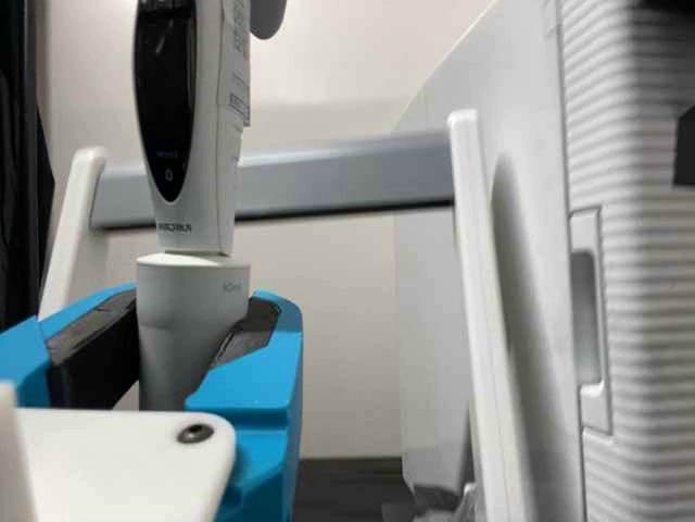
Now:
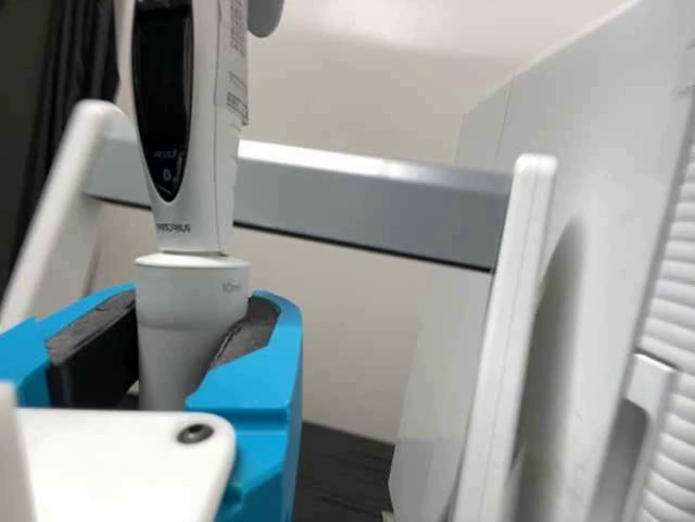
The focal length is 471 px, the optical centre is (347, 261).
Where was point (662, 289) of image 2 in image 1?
[573, 164]
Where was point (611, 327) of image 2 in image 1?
[549, 213]
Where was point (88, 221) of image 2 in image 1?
[97, 251]
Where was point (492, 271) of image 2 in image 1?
[451, 203]
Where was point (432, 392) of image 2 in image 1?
[424, 365]
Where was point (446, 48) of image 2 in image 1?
[359, 94]
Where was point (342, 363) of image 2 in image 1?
[330, 396]
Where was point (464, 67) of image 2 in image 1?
[377, 107]
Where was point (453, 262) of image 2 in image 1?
[420, 203]
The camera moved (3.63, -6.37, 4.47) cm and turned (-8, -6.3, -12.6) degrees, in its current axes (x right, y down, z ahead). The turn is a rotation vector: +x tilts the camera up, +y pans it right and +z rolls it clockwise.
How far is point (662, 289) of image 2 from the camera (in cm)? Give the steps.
Same point in image 1: (573, 164)
Lens distortion: small
Corrected for the turn = (573, 164) rotated by (8, 6.3, 12.6) degrees = (675, 149)
Shift in y = 149 - 289 = -140 px
Pixels from centre = 149 - 261 = -112 px
Depth = (focal length · move down - pixels from centre · move ahead) / shift = (471 · (-6.37) - (-112) · 4.47) / (-140) = (-3000.27 - (-500.64)) / (-140) = -2499.63 / (-140) = 17.9 cm
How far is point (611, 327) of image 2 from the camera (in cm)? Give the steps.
Same point in image 1: (549, 213)
Lens distortion: small
Corrected for the turn = (549, 213) rotated by (8, 6.3, 12.6) degrees = (631, 196)
Shift in y = 196 - 327 = -131 px
Pixels from centre = 196 - 261 = -65 px
Depth = (focal length · move down - pixels from centre · move ahead) / shift = (471 · (-6.37) - (-65) · 4.47) / (-131) = (-3000.27 - (-290.55)) / (-131) = -2709.72 / (-131) = 20.7 cm
